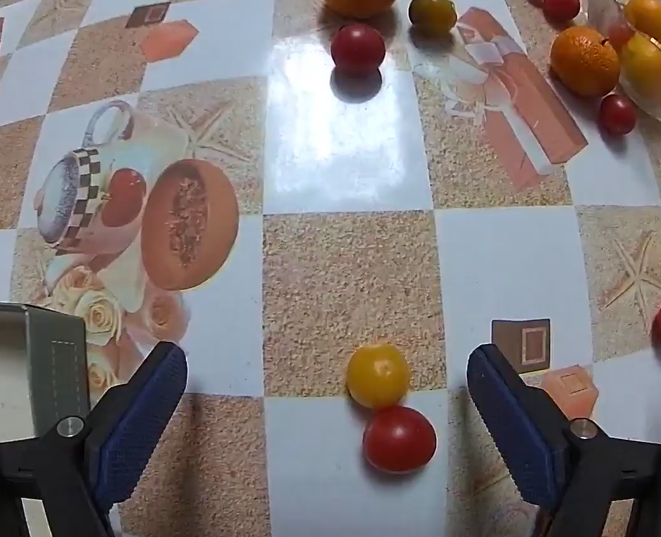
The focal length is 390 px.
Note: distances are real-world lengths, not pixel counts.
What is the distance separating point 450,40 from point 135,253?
171 millimetres

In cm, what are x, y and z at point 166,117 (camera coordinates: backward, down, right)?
(-15.2, -6.6, -7.3)

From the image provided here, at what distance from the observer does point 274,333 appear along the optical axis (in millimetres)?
134

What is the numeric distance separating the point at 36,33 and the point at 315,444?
29.5cm

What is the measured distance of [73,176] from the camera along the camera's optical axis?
0.148 m

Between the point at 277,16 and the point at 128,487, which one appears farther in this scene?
the point at 277,16

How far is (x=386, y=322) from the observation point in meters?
0.134

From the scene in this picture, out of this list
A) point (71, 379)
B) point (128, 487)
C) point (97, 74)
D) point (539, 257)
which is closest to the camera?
point (128, 487)

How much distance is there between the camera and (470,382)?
11.4cm

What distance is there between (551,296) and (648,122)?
0.125 m

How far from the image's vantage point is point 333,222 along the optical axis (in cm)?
14.1

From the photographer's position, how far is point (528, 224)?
0.139m

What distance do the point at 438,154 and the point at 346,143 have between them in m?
0.037

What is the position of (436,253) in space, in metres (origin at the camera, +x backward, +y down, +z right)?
(-0.138, -0.005, 0.039)

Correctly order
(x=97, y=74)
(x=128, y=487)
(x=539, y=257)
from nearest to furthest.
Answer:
(x=128, y=487)
(x=539, y=257)
(x=97, y=74)

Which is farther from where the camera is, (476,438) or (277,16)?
(277,16)

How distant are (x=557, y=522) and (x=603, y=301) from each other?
0.382 ft

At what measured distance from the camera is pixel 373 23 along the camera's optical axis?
0.160 meters

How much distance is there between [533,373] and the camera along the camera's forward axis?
128 mm

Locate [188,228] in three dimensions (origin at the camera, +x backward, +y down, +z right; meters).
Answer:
(-0.142, -0.015, -0.054)

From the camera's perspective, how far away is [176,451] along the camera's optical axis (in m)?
0.125

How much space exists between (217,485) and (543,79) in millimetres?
225
